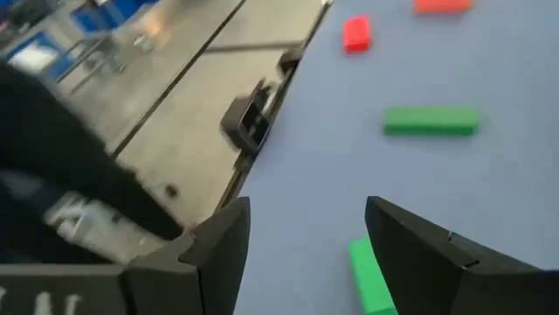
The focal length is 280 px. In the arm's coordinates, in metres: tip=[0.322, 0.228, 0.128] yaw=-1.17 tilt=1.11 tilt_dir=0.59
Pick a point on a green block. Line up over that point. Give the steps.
Green block: pixel (369, 280)
Spot straight below the gripper: (355, 290)
Error right in the image: about 0.011 m
Error up in the image: about 0.005 m
Image right, in the arm's axes = (cos(yaw), sin(yaw)) = (cos(-1.17), sin(-1.17)) = (0.390, -0.921)
Image up, in the arm's axes = (-sin(yaw), cos(yaw)) = (0.921, 0.390)
Move = error right * image right + error up * image up = 0.011 * (0.390, -0.921) + 0.005 * (0.921, 0.390) = (0.009, -0.008) m
Target = tip + move = (0.322, 0.228) + (0.009, -0.008) = (0.331, 0.220) m
Length of the move = sqrt(0.009^2 + (-0.008)^2) = 0.012 m
Lined up already (within 0.02 m)? 0.012 < 0.02, so yes
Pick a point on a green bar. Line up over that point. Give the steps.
Green bar: pixel (430, 122)
Spot straight below the gripper: (355, 290)
Error right in the image: about 0.089 m
Error up in the image: about 0.134 m
Image right, in the arm's axes = (cos(yaw), sin(yaw)) = (cos(-1.17), sin(-1.17)) = (0.390, -0.921)
Image up, in the arm's axes = (-sin(yaw), cos(yaw)) = (0.921, 0.390)
Move = error right * image right + error up * image up = 0.089 * (0.390, -0.921) + 0.134 * (0.921, 0.390) = (0.158, -0.030) m
Target = tip + move = (0.322, 0.228) + (0.158, -0.030) = (0.480, 0.198) m
Length of the move = sqrt(0.158^2 + (-0.030)^2) = 0.161 m
Lined up already (within 0.02 m)? 0.161 >= 0.02, so no
